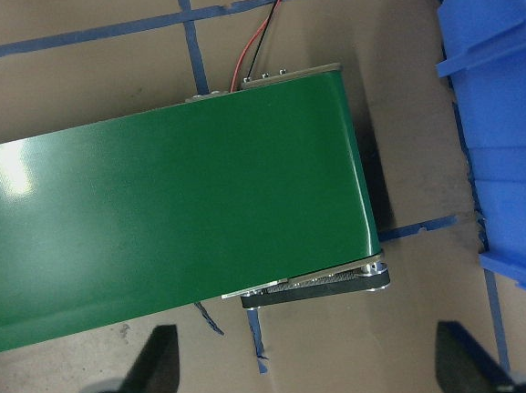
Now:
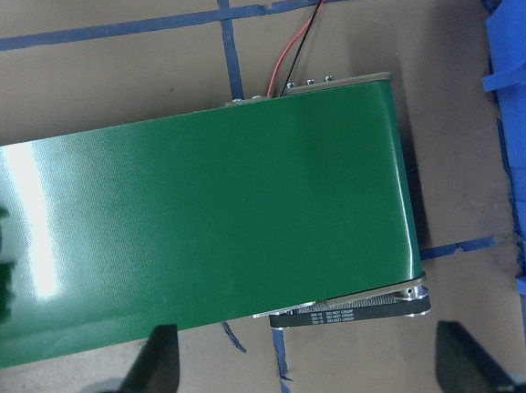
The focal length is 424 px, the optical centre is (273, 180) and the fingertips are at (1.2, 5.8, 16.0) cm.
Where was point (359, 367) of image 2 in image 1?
[332, 343]
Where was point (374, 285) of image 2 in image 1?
[336, 262]
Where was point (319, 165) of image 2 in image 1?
[279, 153]
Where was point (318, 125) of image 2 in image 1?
[275, 115]
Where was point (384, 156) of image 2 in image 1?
[339, 143]
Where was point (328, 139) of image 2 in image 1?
[286, 128]
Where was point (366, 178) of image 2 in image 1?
[322, 164]
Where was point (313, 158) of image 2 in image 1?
[273, 147]
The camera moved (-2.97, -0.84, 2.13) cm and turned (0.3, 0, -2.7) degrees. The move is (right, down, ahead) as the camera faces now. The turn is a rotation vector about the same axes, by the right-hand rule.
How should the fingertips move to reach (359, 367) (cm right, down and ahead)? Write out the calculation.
In image 1: (332, 343)
Lens distortion: small
With the camera's turn undone = (332, 343) rotated by (-0.3, 0, 2.7) degrees = (324, 348)
Disparity in x = 324 - 359 = -35 px
Pixels from centre = 324 - 273 = 51 px
Depth = (focal length * move right - pixels from centre * move ahead) / disparity = (424 * (-2.97) - 51 * 2.13) / (-35) = (-1259.28 - 108.63) / (-35) = -1367.91 / (-35) = 39.1 cm
Right of the camera = (x - centre x) * depth / focal length = (359 - 273) * 39.1 / 424 = 7.9 cm
Down from the camera = (y - centre y) * depth / focal length = (367 - 180) * 39.1 / 424 = 17.2 cm
Offset = (right, down, depth) - fingertips = (7.9, 17.2, 39.1) - (1.2, 5.8, 16.0) = (6.7, 11.4, 23.1) cm
Would closing now pinch that exact spot? no
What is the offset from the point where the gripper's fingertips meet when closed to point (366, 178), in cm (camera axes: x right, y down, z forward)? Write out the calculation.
In image 1: (322, 164)
Lens distortion: small
With the camera's turn undone = (322, 164) rotated by (-0.3, 0, 2.7) degrees = (323, 169)
Disparity in x = 323 - 366 = -43 px
Pixels from centre = 323 - 273 = 50 px
Depth = (focal length * move right - pixels from centre * move ahead) / disparity = (424 * (-2.97) - 50 * 2.13) / (-43) = (-1259.28 - 106.5) / (-43) = -1365.78 / (-43) = 31.8 cm
Right of the camera = (x - centre x) * depth / focal length = (366 - 273) * 31.8 / 424 = 7.0 cm
Down from the camera = (y - centre y) * depth / focal length = (178 - 180) * 31.8 / 424 = -0.1 cm
Offset = (right, down, depth) - fingertips = (7.0, -0.1, 31.8) - (1.2, 5.8, 16.0) = (5.8, -5.9, 15.8) cm
Would closing now pinch that exact spot? no
